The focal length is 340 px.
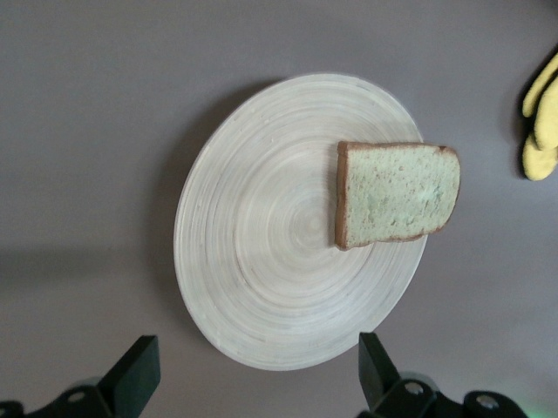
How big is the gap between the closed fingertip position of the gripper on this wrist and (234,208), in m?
0.166

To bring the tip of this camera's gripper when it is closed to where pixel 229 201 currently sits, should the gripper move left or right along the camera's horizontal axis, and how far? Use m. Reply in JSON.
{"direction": "left", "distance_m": 0.037}

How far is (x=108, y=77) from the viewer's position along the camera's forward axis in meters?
0.257

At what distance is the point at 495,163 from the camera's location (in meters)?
0.509

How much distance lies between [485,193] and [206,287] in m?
0.447

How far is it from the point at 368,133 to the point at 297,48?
112 mm

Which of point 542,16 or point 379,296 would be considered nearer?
point 379,296

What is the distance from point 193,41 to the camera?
27.9cm

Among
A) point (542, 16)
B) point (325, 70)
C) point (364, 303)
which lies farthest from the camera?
point (542, 16)

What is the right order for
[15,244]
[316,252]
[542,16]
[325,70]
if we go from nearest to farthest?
[15,244], [325,70], [316,252], [542,16]

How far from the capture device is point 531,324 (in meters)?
0.695

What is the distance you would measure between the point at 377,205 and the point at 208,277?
192 mm

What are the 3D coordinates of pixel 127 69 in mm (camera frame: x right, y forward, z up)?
(-120, 261, 112)

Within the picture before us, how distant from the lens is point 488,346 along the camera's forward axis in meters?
0.633

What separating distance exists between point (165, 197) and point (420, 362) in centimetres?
48.3

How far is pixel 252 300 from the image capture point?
345mm

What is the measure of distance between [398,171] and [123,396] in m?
0.319

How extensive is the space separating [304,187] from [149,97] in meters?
0.168

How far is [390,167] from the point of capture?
1.164 feet

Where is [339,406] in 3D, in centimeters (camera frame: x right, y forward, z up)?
(8.2, 47.7, -27.5)

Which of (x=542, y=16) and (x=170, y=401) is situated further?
(x=542, y=16)

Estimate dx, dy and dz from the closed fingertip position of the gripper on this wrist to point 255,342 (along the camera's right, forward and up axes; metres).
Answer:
(-0.017, 0.184, -0.072)

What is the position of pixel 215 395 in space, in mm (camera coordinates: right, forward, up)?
(-74, 376, -205)

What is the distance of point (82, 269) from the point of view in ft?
0.918

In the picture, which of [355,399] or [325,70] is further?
[355,399]

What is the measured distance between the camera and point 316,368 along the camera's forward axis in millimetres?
441

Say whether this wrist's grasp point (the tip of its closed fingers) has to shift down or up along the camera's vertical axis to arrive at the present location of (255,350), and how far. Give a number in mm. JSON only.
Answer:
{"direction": "down", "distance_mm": 80}
